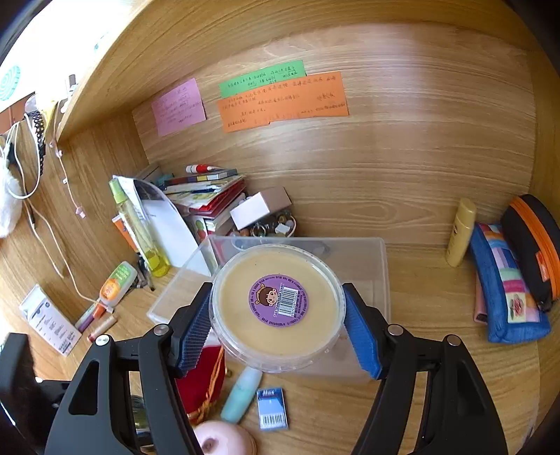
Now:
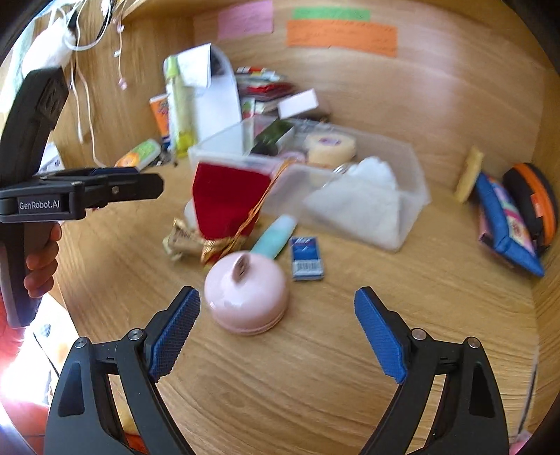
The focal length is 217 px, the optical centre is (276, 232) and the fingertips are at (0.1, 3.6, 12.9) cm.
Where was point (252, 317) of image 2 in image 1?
out of view
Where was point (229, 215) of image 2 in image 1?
[192, 393]
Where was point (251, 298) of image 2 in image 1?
out of view
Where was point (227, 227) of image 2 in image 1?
[193, 403]
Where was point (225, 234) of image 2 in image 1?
[193, 409]
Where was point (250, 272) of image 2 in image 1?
[217, 449]
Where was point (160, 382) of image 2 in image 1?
out of view
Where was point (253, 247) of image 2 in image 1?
[223, 408]
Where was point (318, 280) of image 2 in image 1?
[284, 429]
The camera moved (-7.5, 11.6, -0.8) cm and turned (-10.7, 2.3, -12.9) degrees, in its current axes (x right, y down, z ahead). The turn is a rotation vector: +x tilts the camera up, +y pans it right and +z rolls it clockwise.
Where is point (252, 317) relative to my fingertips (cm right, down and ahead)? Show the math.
Match in image 1: out of view, so can't triangulate
Depth ~ 13.2 cm
Right of the camera ~ -1.6 cm
Down from the camera ~ 5.6 cm
From the fingertips = (right, down, depth) - fingertips = (-1.6, 5.6, 13.2) - (0.1, 3.6, 12.9) = (-1.7, 2.0, 0.3) cm
Between the fingers? no
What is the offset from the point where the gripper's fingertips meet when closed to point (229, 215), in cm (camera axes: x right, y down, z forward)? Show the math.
Match in image 1: (192, 393)
Lens distortion: too large to triangulate
Depth ~ 18.8 cm
Right of the camera = (x - centre x) * depth / focal length = (229 - 276) * 18.8 / 217 = -4.1 cm
Down from the camera = (y - centre y) * depth / focal length = (215 - 232) * 18.8 / 217 = -1.5 cm
From the fingertips = (right, down, depth) - fingertips = (-4.1, -1.5, 18.8) - (0.1, 3.6, 12.9) = (-4.2, -5.1, 5.9) cm
Between the fingers? no
